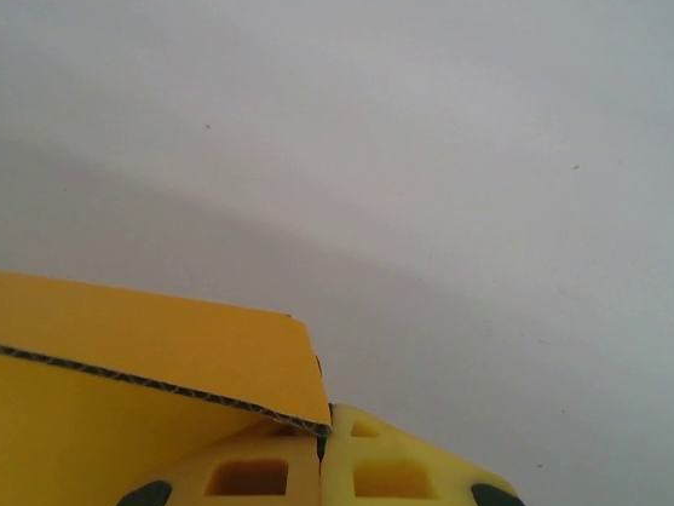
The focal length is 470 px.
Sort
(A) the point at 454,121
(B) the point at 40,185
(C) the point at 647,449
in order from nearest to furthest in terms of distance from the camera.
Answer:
(B) the point at 40,185 → (C) the point at 647,449 → (A) the point at 454,121

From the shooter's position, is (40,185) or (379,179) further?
(379,179)

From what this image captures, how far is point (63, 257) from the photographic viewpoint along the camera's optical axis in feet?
0.66

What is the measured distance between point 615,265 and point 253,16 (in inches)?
10.01

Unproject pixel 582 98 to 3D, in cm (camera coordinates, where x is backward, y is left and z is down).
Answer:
(-31.9, -16.3, -10.3)

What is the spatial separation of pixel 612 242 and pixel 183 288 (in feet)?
0.79

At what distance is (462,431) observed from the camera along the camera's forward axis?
217mm

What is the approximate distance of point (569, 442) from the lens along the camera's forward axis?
228 millimetres

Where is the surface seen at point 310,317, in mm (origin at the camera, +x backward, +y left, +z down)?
(-218, 12, 30)

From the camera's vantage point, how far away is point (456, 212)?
0.26m

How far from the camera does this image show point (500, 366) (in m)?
0.23

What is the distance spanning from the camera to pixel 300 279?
0.22m

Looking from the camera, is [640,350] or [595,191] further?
[595,191]

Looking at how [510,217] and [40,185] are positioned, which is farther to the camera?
[510,217]

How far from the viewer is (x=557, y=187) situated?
28.5 centimetres

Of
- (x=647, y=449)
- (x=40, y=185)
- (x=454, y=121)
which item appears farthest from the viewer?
(x=454, y=121)

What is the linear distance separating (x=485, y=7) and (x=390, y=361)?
0.26 metres

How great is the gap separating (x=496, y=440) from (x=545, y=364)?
0.157 feet

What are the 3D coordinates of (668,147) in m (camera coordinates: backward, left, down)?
(-0.323, -0.223, -0.071)

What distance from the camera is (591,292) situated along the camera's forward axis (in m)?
0.26

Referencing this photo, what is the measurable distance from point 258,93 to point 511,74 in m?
0.17

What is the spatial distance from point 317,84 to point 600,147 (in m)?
0.19

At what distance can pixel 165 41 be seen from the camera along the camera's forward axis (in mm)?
253
